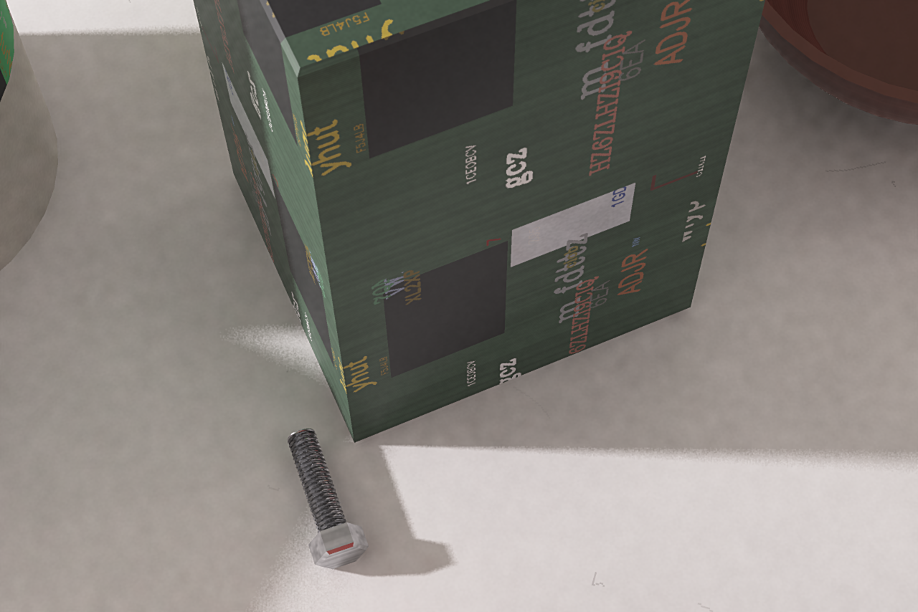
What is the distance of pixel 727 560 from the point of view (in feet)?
1.045

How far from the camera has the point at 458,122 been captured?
249 millimetres

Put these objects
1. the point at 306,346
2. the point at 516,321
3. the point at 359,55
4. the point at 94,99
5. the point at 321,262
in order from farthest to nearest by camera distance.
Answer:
the point at 94,99 → the point at 306,346 → the point at 516,321 → the point at 321,262 → the point at 359,55

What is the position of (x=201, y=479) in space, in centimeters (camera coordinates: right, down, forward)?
(-5.1, 3.5, 32.7)

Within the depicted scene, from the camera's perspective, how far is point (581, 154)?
0.272 m

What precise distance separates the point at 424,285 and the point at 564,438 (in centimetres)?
6.0

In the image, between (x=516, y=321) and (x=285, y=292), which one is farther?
(x=285, y=292)

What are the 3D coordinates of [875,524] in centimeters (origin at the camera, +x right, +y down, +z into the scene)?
(8.1, 4.3, 32.2)

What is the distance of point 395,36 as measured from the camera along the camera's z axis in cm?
22.5

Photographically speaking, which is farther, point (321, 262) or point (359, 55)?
point (321, 262)

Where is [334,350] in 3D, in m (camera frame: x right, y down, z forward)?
(-0.023, 0.008, 0.302)

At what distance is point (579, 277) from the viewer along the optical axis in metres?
0.310

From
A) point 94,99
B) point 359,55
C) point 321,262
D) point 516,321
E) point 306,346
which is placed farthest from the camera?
point 94,99

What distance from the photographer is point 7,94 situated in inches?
12.83

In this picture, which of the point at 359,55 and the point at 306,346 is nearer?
the point at 359,55

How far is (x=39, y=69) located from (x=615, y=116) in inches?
6.49

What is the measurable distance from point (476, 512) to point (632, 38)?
0.112 meters

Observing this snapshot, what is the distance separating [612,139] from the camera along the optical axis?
0.272m

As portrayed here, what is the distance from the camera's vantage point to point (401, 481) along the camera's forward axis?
0.327 metres

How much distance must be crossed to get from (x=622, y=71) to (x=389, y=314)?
6.4 cm

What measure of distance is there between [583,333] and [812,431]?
50 millimetres

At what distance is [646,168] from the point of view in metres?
0.286

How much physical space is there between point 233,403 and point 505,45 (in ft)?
0.411
